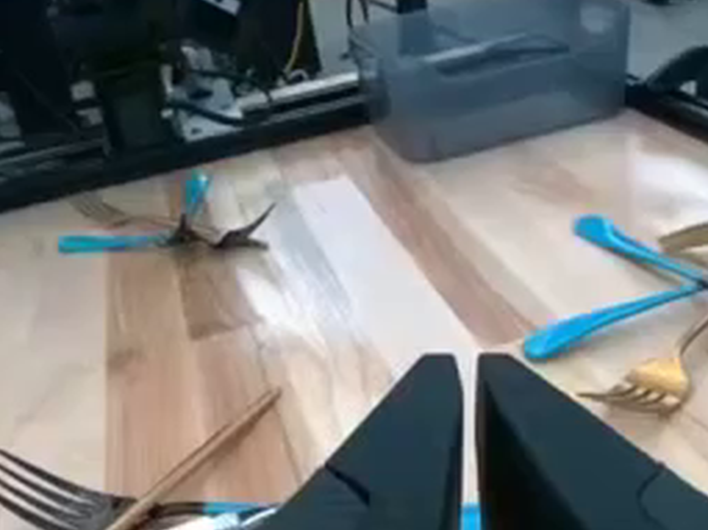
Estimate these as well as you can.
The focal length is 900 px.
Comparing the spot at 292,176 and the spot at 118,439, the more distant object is the spot at 292,176.
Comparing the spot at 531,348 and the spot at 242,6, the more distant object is the spot at 242,6.
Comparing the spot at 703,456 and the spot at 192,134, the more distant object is the spot at 192,134.
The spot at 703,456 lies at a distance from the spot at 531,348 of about 10 cm.
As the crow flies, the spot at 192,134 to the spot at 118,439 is 39 cm.
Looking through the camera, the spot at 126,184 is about 72 cm away.
